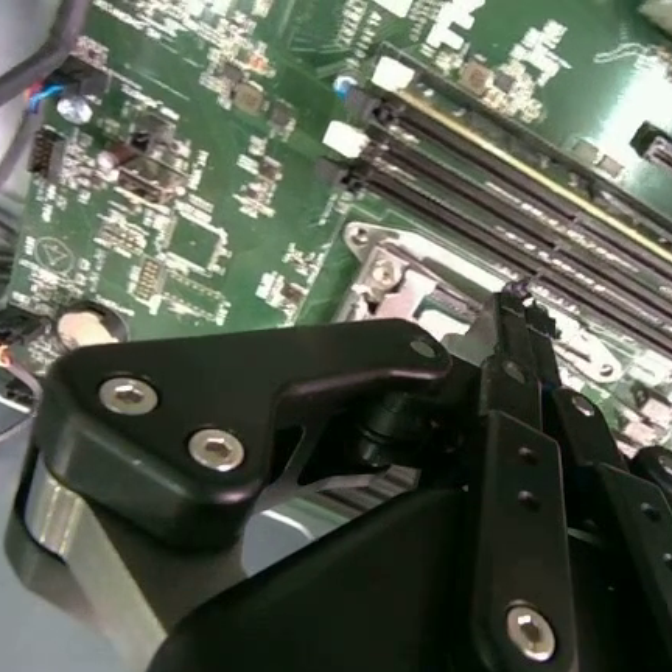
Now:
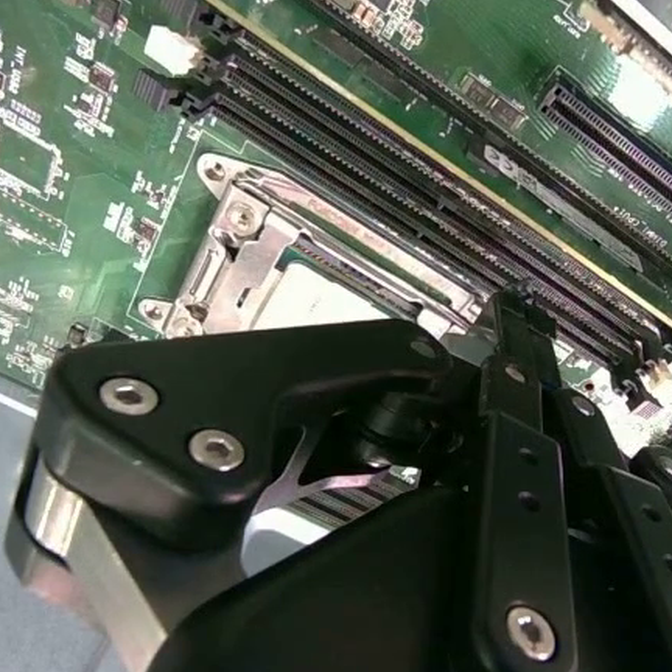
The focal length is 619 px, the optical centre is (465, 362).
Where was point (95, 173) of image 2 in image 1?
[254, 249]
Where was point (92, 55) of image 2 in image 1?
[263, 151]
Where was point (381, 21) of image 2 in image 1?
[506, 101]
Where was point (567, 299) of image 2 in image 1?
[666, 318]
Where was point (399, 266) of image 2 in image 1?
hidden
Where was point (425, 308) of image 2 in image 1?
hidden
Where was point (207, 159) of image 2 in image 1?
[352, 227]
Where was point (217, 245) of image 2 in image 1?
[360, 300]
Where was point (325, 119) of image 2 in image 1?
[460, 184]
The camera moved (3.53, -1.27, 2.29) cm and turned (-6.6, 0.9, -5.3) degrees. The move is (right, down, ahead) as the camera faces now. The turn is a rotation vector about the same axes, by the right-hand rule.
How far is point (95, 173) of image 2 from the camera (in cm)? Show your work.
Same point in image 1: (254, 249)
Lens distortion: small
Without the rotation = (254, 249) rotated by (6.6, -0.9, 5.3) degrees = (252, 152)
Shift in x = 252 - 95 = 157 px
Pixels from centre = 252 - 465 = -213 px
Depth = (focal length * move right - pixels from centre * move ahead) / shift = (619 * 3.53 - (-213) * 2.29) / 157 = (2185.07 - (-487.77)) / 157 = 2672.84 / 157 = 17.0 cm
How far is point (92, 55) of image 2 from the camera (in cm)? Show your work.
Same point in image 1: (263, 151)
Lens distortion: small
Without the rotation = (263, 151) rotated by (6.6, -0.9, 5.3) degrees = (267, 47)
Shift in x = 267 - 92 = 175 px
Pixels from centre = 267 - 465 = -198 px
Depth = (focal length * move right - pixels from centre * move ahead) / shift = (619 * 3.53 - (-198) * 2.29) / 175 = (2185.07 - (-453.42)) / 175 = 2638.49 / 175 = 15.1 cm
